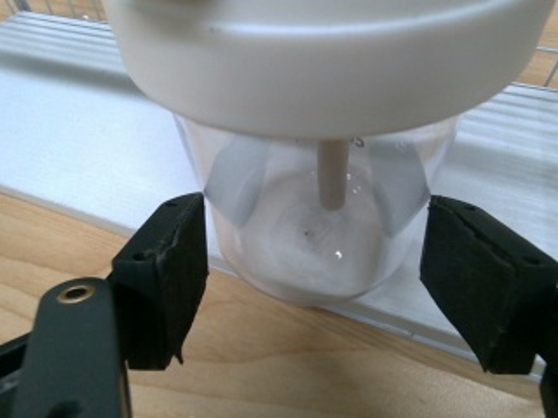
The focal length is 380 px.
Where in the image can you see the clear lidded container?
(311, 235)

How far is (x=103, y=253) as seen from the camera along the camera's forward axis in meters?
0.173

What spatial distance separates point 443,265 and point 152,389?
10.8 cm

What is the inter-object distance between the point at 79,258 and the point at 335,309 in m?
0.117

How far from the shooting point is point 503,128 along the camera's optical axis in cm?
18.2

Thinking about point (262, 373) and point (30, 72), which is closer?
point (262, 373)

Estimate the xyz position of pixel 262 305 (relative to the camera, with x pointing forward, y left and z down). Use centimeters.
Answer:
(15.1, 0.7, 3.8)

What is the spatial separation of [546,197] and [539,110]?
0.061m

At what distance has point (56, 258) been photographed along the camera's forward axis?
0.173 meters

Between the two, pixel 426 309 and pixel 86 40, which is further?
pixel 86 40

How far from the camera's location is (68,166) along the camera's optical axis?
188 millimetres

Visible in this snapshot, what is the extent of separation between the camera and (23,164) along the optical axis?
0.191 meters

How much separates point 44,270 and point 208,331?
8.3 centimetres

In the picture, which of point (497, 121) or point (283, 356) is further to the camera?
point (497, 121)

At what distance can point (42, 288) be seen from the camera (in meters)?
0.164

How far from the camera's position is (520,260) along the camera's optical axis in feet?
0.223

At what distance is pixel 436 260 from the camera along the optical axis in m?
0.094

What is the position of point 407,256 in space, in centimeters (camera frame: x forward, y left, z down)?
(13.1, -4.4, 1.7)
